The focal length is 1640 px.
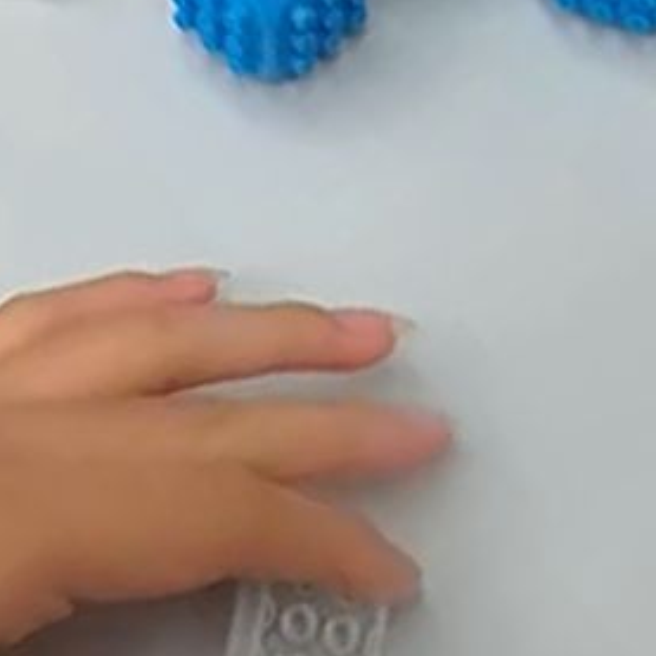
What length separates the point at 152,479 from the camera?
10.10 inches

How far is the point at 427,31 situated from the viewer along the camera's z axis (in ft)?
1.146

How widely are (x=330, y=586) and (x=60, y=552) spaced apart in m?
0.052

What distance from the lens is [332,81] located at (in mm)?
345

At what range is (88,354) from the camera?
0.904 ft

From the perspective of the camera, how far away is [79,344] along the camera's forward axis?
0.277 meters

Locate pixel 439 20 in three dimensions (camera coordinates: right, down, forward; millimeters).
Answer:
(24, -67, 350)

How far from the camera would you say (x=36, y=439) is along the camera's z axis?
0.253 m

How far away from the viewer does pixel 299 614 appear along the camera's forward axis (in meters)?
0.277

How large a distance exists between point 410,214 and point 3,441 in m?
0.117

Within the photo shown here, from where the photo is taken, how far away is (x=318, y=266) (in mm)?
333

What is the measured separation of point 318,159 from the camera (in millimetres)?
340

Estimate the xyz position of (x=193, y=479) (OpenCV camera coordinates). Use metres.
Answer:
(-0.021, 0.024, 0.260)

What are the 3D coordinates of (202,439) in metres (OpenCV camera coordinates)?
(-0.020, 0.018, 0.270)
